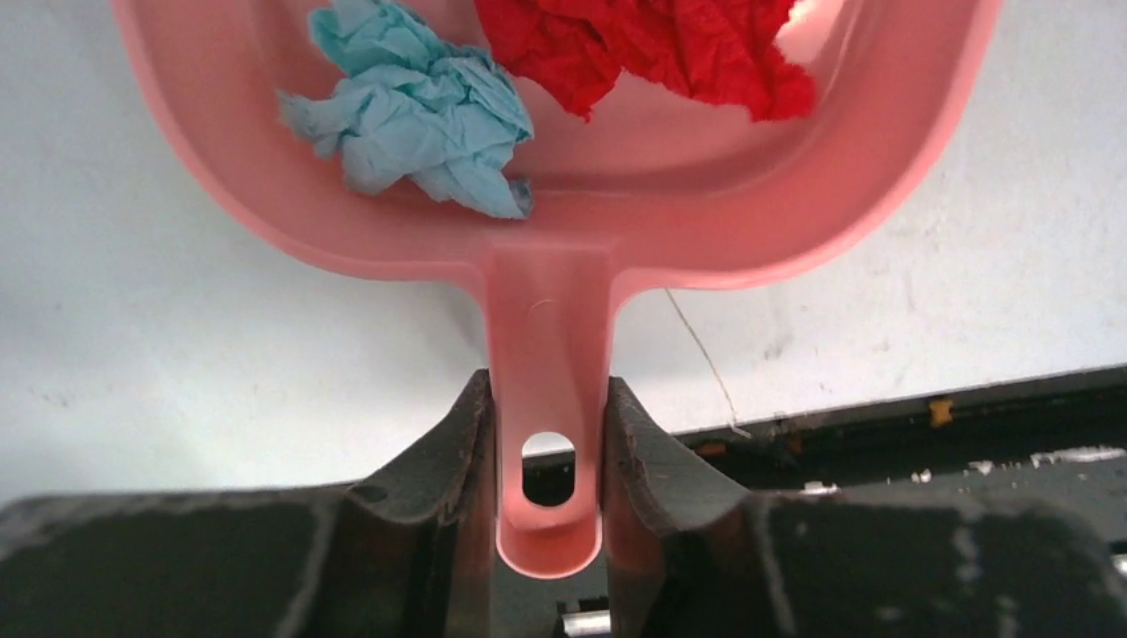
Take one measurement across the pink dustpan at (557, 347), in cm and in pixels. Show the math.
True span ~ 10.7 cm
Edges: (557, 105), (557, 576)
Span in the image = 576 - 105 = 471 px
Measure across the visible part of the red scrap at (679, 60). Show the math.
True span ~ 5.9 cm
Edges: (497, 60), (786, 60)
Span in the image = 786 - 497 = 289 px
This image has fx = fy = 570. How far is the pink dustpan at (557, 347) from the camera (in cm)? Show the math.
Distance = focal length * true span / span in the image = 570 * 10.7 / 471 = 12.9 cm
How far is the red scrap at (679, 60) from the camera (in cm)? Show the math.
Distance = focal length * true span / span in the image = 570 * 5.9 / 289 = 11.6 cm
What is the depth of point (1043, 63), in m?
0.119
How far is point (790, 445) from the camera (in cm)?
17.3
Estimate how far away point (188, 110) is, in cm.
10.3
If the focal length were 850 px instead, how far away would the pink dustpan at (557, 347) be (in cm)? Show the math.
Distance = focal length * true span / span in the image = 850 * 10.7 / 471 = 19.3 cm
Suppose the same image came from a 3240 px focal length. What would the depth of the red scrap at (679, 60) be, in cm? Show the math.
Distance = focal length * true span / span in the image = 3240 * 5.9 / 289 = 66.1 cm
